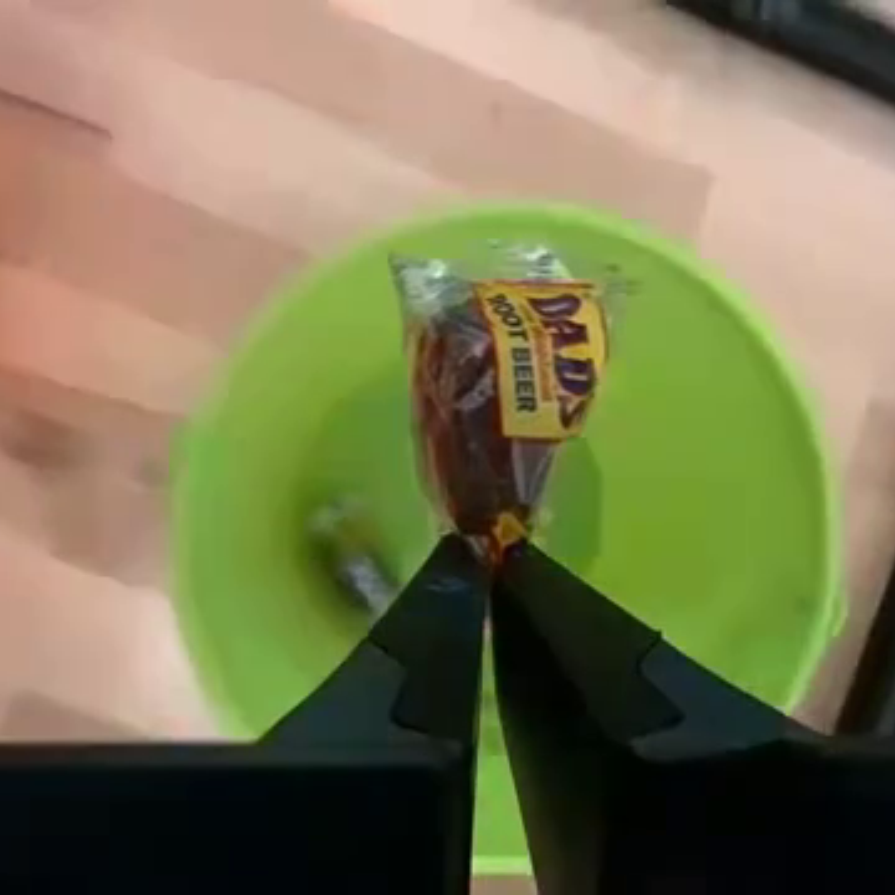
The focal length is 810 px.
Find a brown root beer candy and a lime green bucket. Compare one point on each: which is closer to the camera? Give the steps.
Brown root beer candy: at (508, 339), depth ~ 10.3 cm
Lime green bucket: at (689, 523), depth ~ 23.5 cm
Depths: 10.3 < 23.5
Closer to the camera: brown root beer candy
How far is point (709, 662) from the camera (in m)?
0.202
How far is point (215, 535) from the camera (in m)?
0.180
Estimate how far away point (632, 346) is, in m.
0.212
